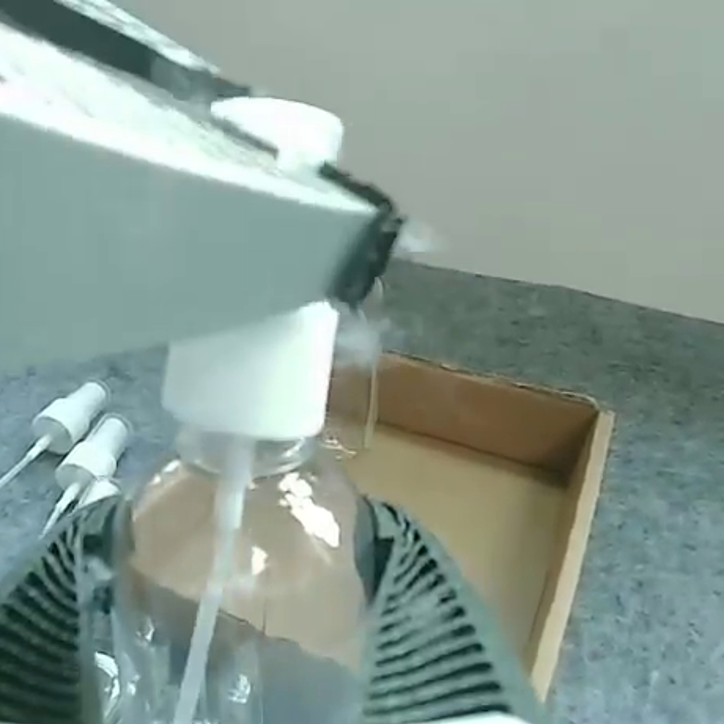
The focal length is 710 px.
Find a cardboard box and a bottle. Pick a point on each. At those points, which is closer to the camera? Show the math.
Cardboard box: pixel (494, 460), depth ≈ 32.2 cm
Bottle: pixel (243, 557), depth ≈ 9.7 cm
Comparison: 9.7 < 32.2
Closer to the camera: bottle
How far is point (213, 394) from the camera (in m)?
0.091
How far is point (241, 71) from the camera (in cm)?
46.9
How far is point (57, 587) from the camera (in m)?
0.094
